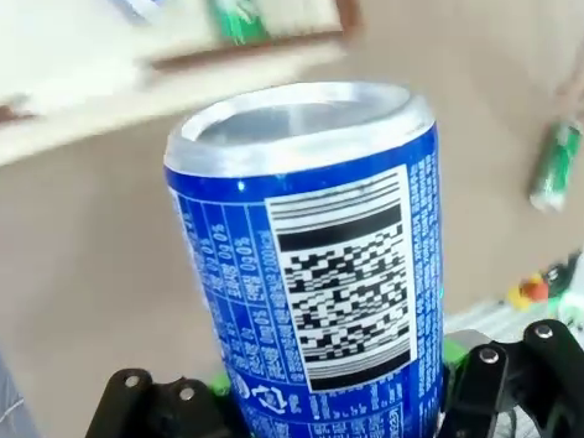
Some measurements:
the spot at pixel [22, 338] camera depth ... 42.0 cm
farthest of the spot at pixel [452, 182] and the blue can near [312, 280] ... the spot at pixel [452, 182]
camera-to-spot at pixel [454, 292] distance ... 58.3 cm
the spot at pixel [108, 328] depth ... 45.0 cm
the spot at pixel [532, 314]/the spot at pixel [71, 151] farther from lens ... the spot at pixel [532, 314]
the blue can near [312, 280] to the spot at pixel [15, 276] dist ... 44.9 cm
